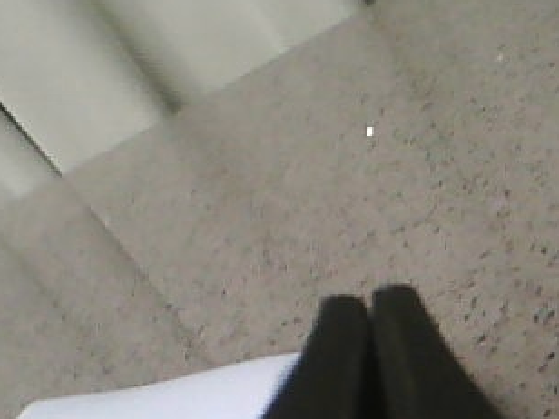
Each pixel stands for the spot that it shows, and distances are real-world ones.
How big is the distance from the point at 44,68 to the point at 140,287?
26.4cm

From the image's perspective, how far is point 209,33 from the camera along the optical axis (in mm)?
632

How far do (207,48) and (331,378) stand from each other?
56.6 cm

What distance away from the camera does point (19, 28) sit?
24.81 inches

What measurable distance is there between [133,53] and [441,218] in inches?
14.85

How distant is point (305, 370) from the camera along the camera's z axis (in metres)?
0.094

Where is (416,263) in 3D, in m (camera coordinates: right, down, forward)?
(0.049, 0.020, 0.318)

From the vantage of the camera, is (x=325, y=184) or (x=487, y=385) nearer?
(x=487, y=385)

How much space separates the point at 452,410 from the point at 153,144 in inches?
21.77

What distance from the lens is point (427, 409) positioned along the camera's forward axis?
0.278 ft

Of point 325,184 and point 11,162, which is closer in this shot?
point 325,184

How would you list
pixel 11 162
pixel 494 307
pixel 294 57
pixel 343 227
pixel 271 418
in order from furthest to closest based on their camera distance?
pixel 11 162
pixel 294 57
pixel 343 227
pixel 494 307
pixel 271 418

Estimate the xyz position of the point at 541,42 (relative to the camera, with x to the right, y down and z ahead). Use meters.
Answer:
(0.123, -0.078, 0.403)

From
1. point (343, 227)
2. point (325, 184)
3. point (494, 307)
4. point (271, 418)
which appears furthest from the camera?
point (325, 184)

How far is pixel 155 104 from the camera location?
659 millimetres

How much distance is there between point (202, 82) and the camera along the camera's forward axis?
654 millimetres

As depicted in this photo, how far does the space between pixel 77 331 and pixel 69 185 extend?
229 mm

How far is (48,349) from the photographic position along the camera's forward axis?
0.445 meters

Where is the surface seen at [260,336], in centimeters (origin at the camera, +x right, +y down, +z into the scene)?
(-0.7, 4.7, 34.2)

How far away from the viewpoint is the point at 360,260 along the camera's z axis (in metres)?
0.343

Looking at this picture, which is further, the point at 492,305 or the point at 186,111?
the point at 186,111

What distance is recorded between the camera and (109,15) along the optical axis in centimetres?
63.6
